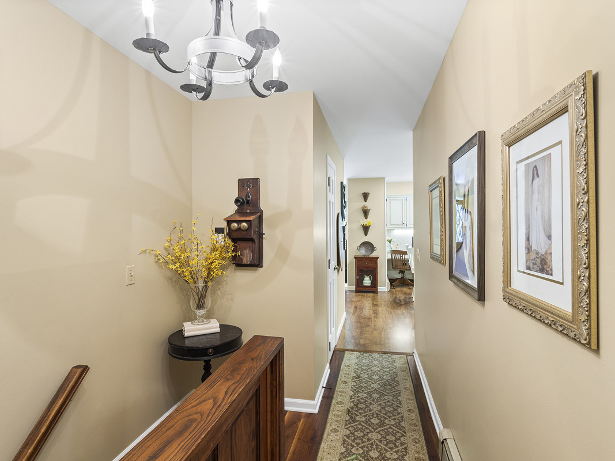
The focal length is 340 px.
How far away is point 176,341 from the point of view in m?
2.30

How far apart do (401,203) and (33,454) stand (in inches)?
308

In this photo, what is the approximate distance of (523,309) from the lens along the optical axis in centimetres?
101

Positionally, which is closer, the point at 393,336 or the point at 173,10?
the point at 173,10

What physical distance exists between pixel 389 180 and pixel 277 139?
5790 mm

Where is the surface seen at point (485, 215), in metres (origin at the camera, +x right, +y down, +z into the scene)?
(0.74, -0.06, 1.40)

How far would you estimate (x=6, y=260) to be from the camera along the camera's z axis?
144 centimetres

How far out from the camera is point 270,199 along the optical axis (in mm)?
2700

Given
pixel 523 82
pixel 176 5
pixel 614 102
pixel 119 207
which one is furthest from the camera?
pixel 119 207

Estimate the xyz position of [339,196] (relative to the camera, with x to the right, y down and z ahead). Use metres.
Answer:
(0.45, -0.47, 4.77)

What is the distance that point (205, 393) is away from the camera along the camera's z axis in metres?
1.16

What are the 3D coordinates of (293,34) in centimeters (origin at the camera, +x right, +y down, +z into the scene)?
(-8, -108, 188)

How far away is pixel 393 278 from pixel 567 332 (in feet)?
24.9

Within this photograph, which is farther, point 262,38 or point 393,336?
point 393,336

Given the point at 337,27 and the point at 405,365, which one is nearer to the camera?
the point at 337,27

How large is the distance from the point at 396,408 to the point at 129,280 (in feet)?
7.25

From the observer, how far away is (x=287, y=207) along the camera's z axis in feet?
8.76

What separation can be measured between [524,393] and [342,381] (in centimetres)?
238

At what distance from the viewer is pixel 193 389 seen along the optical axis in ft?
9.23

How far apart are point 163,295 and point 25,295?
99cm

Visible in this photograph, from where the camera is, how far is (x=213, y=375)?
1.30 m

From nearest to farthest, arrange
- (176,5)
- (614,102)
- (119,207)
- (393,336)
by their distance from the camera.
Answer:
(614,102)
(176,5)
(119,207)
(393,336)

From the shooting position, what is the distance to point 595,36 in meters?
0.69
